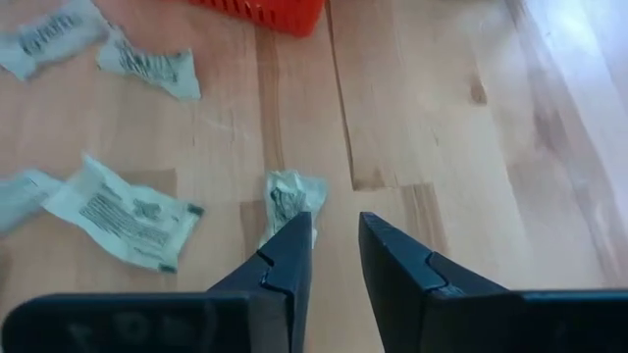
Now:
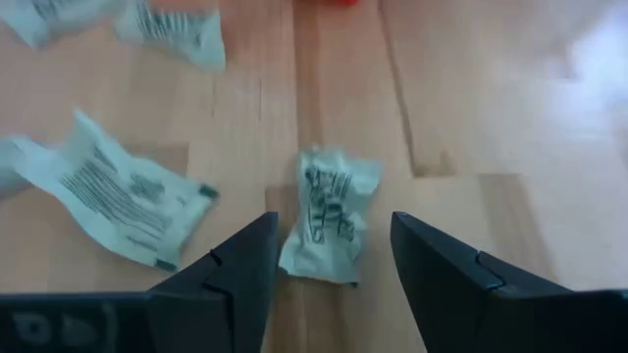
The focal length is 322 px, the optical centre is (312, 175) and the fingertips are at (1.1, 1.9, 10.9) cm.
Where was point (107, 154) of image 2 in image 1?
[112, 187]
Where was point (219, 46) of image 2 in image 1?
[193, 82]
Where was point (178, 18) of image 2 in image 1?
[156, 59]
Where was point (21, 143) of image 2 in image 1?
[37, 180]
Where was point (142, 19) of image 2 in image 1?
[124, 57]
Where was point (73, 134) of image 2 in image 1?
[82, 173]
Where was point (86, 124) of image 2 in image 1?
[93, 165]
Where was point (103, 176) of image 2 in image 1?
[112, 205]
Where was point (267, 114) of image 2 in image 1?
[238, 141]
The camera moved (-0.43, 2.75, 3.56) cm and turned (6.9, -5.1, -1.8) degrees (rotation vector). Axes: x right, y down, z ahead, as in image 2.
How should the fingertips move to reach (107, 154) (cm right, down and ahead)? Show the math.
Match in image 1: (112, 187)
Lens distortion: small
With the camera's turn undone = (112, 187) rotated by (-6.9, 5.1, 1.8) degrees = (147, 219)
Parallax in y = 219 - 154 = 65 px
Pixels from centre = 219 - 175 = 44 px
Depth = (focal length * move down - pixels from centre * move ahead) / parallax = (322 * 2.75 - 44 * 3.56) / 65 = (885.5 - 156.64) / 65 = 728.86 / 65 = 11.2 cm
Right of the camera = (x - centre x) * depth / focal length = (107 - 312) * 11.2 / 322 = -7.1 cm
Down from the camera = (y - centre y) * depth / focal length = (154 - 175) * 11.2 / 322 = -0.7 cm
From the fingertips = (right, down, depth) - fingertips = (-7.1, -0.7, 11.2) - (1.1, 1.9, 10.9) = (-8.2, -2.6, 0.3) cm
Between the fingers? no
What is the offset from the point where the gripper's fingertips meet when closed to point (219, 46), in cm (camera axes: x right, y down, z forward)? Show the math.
Match in image 1: (193, 82)
Lens distortion: small
With the camera's turn undone = (193, 82) rotated by (-6.9, 5.1, 1.8) degrees = (230, 122)
Parallax in y = 122 - 46 = 76 px
Pixels from centre = 122 - 175 = -53 px
Depth = (focal length * move down - pixels from centre * move ahead) / parallax = (322 * 2.75 - (-53) * 3.56) / 76 = (885.5 - (-188.68)) / 76 = 1074.18 / 76 = 14.1 cm
Right of the camera = (x - centre x) * depth / focal length = (219 - 312) * 14.1 / 322 = -4.1 cm
Down from the camera = (y - centre y) * depth / focal length = (46 - 175) * 14.1 / 322 = -5.6 cm
From the fingertips = (right, down, depth) - fingertips = (-4.1, -5.6, 14.1) - (1.1, 1.9, 10.9) = (-5.2, -7.5, 3.2) cm
Between the fingers? no
